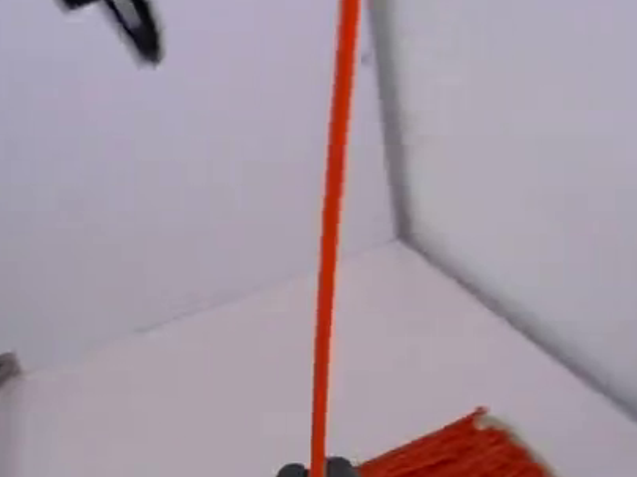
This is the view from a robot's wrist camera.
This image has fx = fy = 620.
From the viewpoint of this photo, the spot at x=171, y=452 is 68.6 cm away.
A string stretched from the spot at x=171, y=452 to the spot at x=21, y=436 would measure 21.2 cm.
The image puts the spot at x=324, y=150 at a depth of 93.8 cm.
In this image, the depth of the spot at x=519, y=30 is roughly 65.4 cm.
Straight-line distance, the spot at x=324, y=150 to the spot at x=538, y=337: 40.5 cm.
